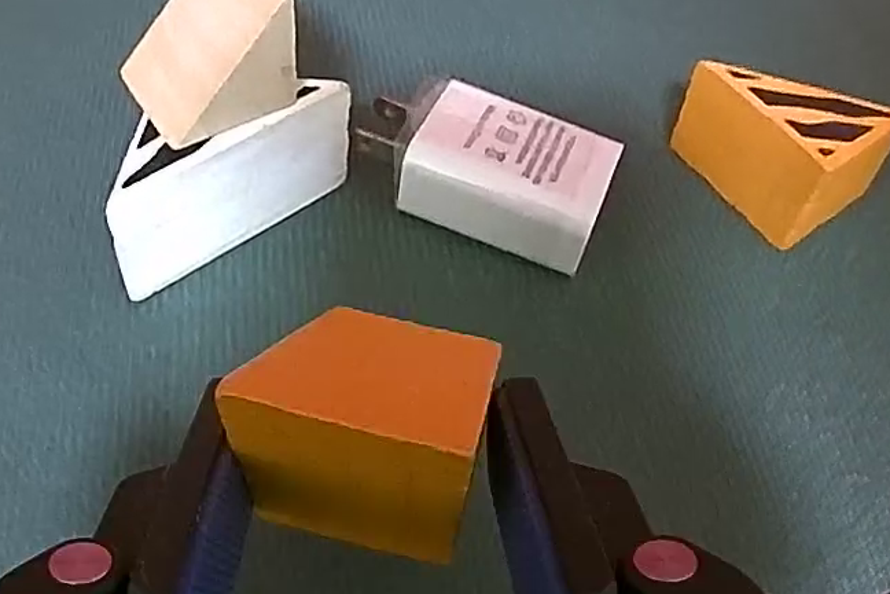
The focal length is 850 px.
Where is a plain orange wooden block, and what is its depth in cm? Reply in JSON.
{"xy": [360, 444], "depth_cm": 9.8}
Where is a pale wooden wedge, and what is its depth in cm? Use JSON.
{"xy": [210, 37], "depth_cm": 16.0}
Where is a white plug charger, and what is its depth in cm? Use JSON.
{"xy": [504, 168], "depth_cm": 17.3}
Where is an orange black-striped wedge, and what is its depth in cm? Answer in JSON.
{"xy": [787, 150], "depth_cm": 17.6}
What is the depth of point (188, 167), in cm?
15.7
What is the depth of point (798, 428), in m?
0.15
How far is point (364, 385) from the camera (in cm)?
10.6
